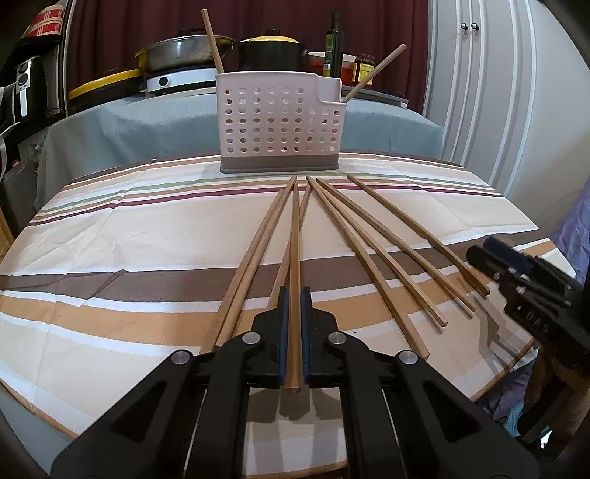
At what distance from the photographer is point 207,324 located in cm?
12.9

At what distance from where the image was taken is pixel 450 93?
71.4 centimetres

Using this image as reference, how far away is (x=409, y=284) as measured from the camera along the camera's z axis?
0.158 m

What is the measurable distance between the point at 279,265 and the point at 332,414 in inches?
4.46

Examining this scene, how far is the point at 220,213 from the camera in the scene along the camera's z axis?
22.7cm

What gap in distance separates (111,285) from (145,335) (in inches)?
2.49

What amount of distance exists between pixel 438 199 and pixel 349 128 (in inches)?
13.15

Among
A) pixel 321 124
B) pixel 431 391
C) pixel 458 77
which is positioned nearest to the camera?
pixel 431 391

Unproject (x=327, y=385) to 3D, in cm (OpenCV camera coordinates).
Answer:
(1.1, 4.8, 6.3)

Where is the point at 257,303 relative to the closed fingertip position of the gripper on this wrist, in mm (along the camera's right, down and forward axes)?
(-25, 8, 15)

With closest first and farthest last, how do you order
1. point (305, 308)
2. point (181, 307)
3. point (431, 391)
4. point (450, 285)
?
1. point (431, 391)
2. point (305, 308)
3. point (181, 307)
4. point (450, 285)

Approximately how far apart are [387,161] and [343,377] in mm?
436

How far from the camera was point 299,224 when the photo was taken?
21.5cm

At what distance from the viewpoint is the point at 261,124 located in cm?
27.9

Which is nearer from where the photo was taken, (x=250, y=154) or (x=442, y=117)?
(x=250, y=154)

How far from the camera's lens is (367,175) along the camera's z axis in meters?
0.335

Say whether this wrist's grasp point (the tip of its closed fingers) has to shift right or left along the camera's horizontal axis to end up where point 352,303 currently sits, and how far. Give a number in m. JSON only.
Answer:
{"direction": "right", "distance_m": 0.040}

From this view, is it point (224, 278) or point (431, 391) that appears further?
point (224, 278)

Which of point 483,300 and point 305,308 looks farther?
point 483,300

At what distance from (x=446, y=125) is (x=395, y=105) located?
1.597 feet

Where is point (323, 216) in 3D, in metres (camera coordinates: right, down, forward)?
(0.029, -0.023, 0.232)

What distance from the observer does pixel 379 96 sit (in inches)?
21.54

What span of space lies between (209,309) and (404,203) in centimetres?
25.6

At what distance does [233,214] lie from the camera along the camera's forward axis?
22.6 centimetres

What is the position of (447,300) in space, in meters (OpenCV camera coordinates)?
(0.123, 0.051, 0.149)

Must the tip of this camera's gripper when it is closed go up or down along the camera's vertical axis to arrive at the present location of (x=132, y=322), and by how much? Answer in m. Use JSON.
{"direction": "down", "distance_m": 0.023}

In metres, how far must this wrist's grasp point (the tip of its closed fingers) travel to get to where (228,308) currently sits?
0.044
